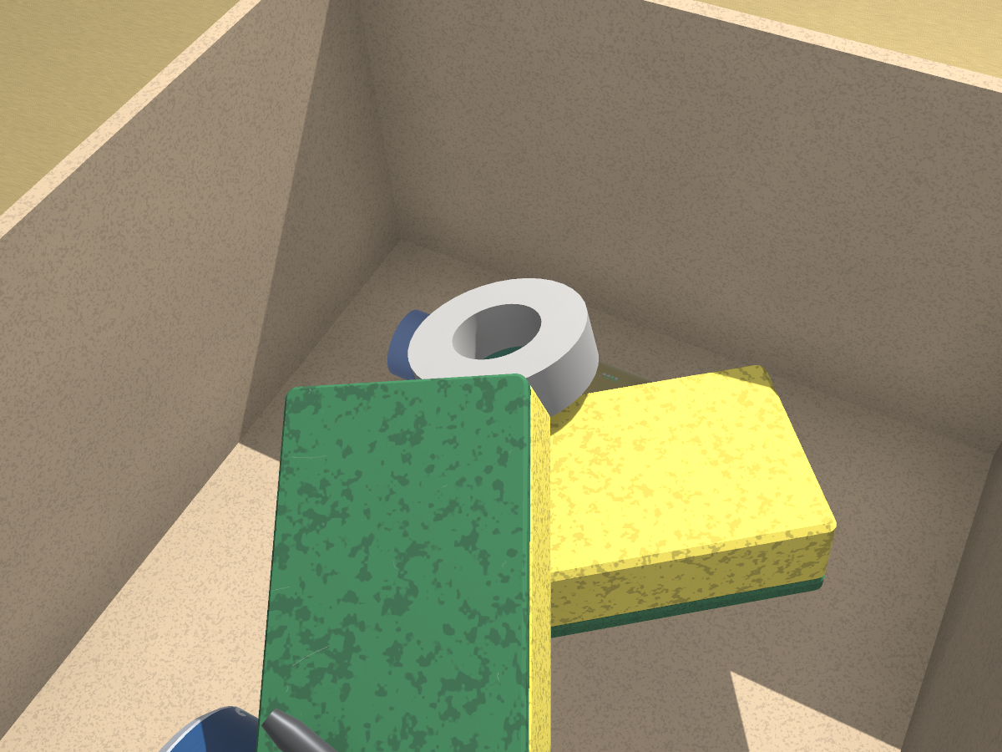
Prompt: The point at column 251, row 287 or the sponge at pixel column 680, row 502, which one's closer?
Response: sponge at pixel column 680, row 502

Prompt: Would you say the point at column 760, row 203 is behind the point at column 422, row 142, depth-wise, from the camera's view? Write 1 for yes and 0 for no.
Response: 0

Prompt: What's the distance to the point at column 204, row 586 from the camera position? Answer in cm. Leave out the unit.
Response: 42

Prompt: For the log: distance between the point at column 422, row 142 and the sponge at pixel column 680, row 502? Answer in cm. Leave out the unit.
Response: 22

